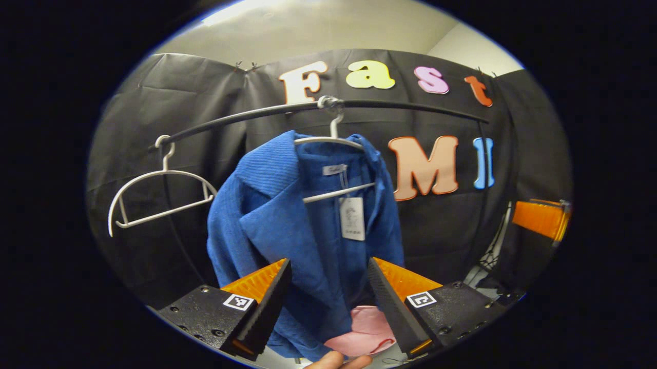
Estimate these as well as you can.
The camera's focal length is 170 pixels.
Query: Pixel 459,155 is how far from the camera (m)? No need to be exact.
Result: 0.59 m
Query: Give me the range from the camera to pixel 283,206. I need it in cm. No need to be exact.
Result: 17 cm
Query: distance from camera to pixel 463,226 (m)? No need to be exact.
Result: 0.59 m
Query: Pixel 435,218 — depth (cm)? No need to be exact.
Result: 64 cm
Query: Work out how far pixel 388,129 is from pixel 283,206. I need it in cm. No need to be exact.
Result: 63 cm
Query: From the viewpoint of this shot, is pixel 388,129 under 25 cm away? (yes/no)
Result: no
